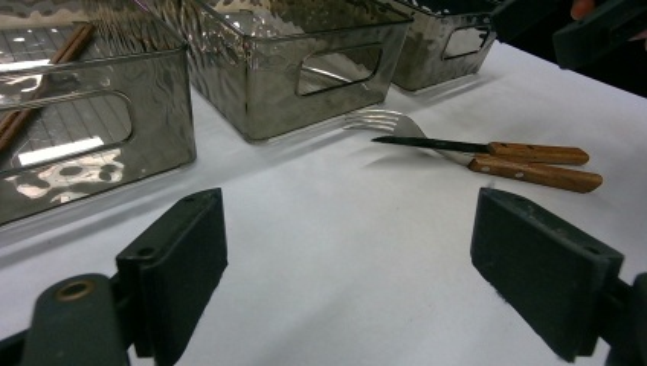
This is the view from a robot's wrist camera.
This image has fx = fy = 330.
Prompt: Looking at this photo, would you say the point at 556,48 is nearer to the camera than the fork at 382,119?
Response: yes

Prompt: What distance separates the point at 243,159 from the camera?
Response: ~23 centimeters

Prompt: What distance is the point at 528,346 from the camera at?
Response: ~16 centimeters

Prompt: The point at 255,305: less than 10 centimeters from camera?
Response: no

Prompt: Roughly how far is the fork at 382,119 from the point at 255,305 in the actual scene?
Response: ~20 centimeters

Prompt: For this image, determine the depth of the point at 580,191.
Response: ~26 centimeters

